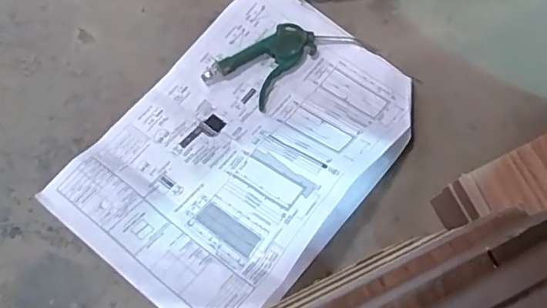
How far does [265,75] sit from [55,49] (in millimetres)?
289

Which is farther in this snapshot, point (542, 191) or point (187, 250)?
point (187, 250)

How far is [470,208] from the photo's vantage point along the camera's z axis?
0.382 meters

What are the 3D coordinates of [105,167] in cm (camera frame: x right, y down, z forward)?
(-20.5, 1.7, 63.8)

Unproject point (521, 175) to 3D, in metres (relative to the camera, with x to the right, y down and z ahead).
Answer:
(0.183, 0.016, 0.386)

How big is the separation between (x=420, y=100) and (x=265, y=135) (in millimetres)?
210

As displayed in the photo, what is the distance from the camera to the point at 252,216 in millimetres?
594

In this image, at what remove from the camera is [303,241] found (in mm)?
565

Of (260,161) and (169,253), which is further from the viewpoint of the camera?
(260,161)

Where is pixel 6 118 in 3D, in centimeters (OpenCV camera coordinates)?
(-34.9, -4.6, 68.1)

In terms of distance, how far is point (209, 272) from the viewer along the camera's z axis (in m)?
0.560

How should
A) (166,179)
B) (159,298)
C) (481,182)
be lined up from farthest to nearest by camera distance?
(166,179) → (159,298) → (481,182)

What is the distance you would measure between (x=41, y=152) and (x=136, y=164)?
136 mm

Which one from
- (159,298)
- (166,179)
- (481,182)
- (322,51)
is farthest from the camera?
(322,51)

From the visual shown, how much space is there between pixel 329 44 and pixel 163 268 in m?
0.367

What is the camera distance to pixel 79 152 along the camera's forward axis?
2.135ft

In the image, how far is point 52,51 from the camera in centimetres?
70.9

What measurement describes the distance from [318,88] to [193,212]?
0.762 ft

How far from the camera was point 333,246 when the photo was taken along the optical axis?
63.8 centimetres

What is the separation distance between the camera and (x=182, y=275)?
55.9 centimetres

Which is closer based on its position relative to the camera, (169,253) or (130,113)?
(169,253)

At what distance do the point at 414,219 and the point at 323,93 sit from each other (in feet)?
0.654

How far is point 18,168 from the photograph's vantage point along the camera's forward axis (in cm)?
66.9
